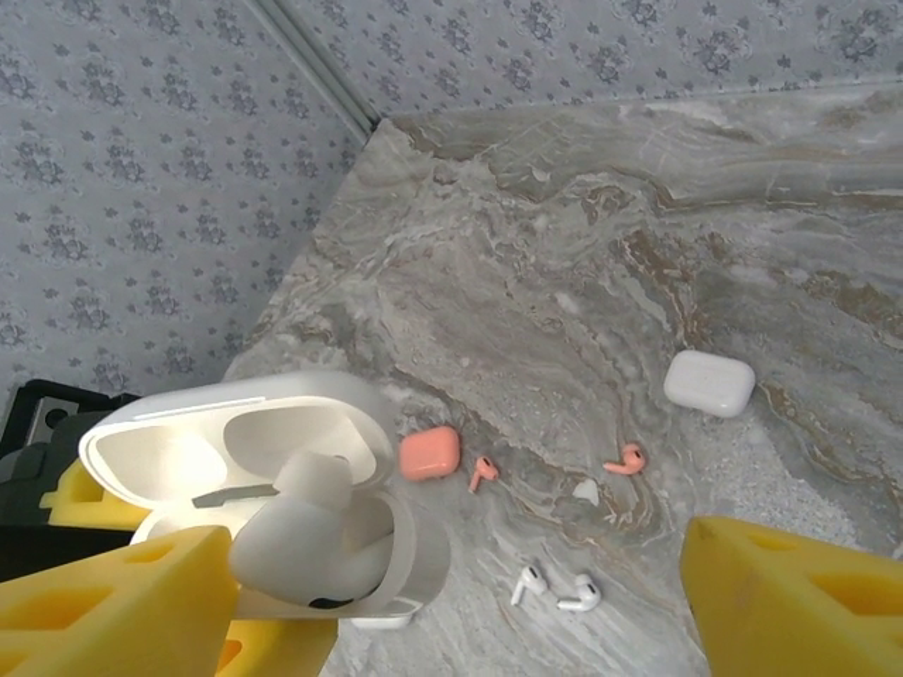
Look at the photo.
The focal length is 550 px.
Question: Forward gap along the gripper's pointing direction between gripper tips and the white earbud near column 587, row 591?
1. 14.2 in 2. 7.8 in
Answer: 2.

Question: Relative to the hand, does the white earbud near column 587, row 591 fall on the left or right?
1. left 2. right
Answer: 2.

